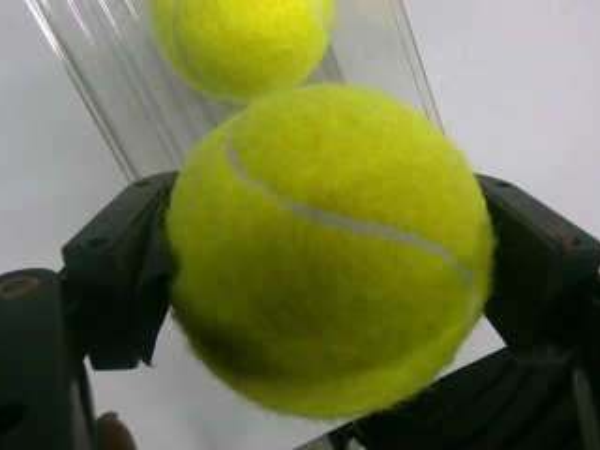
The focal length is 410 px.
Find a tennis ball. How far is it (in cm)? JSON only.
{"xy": [242, 45], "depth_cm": 12.9}
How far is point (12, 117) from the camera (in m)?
0.177
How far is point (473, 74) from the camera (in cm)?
21.2
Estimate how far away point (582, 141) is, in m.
0.234
